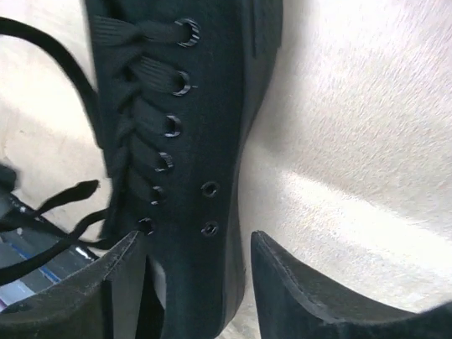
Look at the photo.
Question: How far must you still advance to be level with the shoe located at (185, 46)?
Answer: 3.8 cm

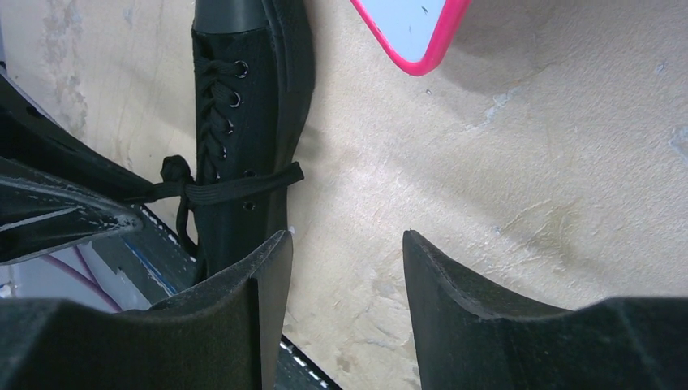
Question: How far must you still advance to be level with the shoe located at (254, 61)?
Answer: 9.7 cm

